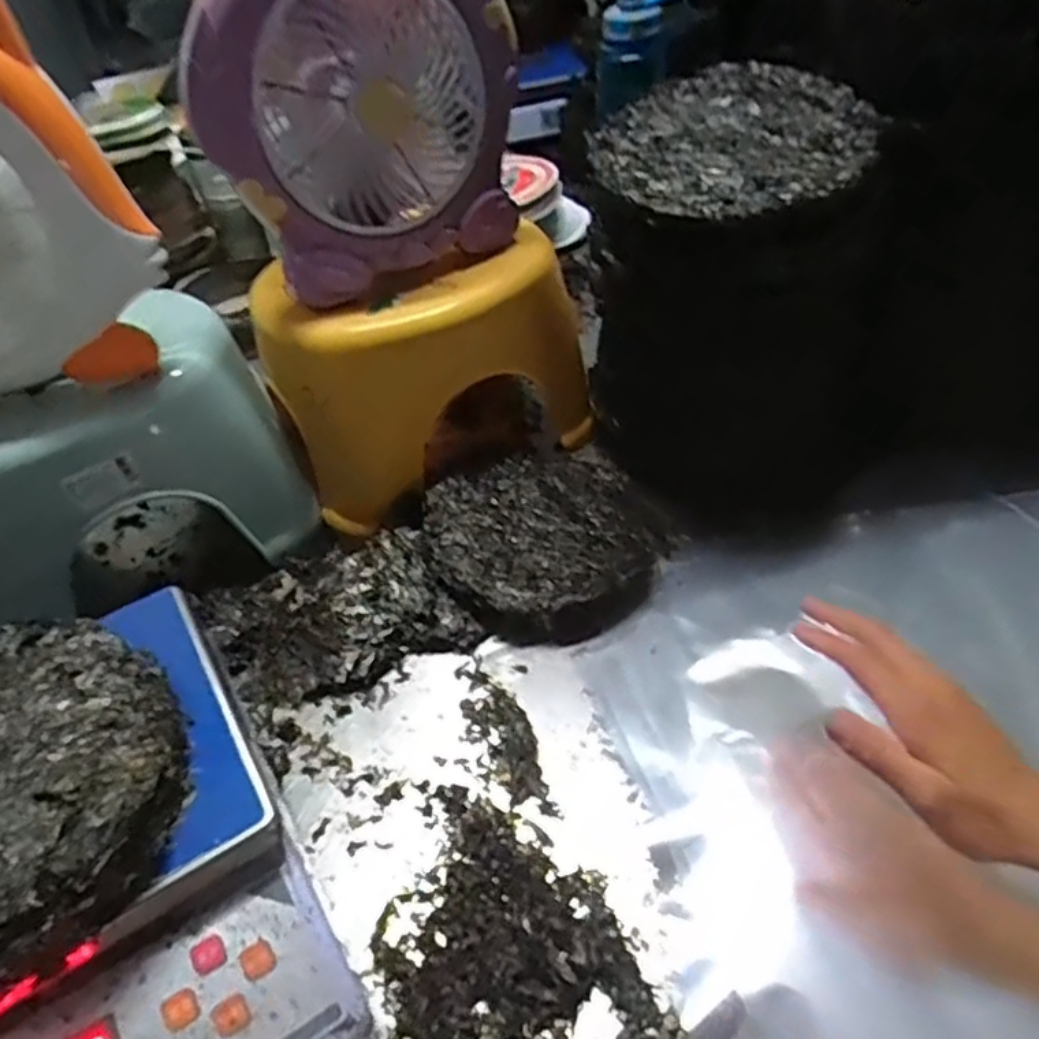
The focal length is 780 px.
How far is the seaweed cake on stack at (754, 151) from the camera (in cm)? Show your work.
Endpoints: (596, 180), (872, 106)
Physical span ~ 21.8 cm
Apparent span = sqrt((872 - 596)**2 + (180 - 106)**2) = 286 px
Distance from the camera = focal length * physical span / apparent span = 780 * 21.8 / 286 = 59.5 cm
